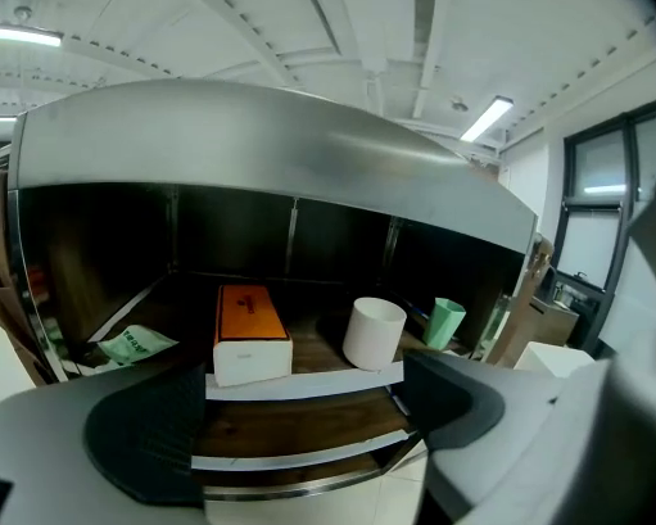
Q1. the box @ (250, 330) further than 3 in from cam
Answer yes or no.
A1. Yes.

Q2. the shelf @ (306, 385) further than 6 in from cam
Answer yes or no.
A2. Yes.

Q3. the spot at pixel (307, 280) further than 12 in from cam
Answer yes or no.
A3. Yes.

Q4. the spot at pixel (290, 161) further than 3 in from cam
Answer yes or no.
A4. Yes.

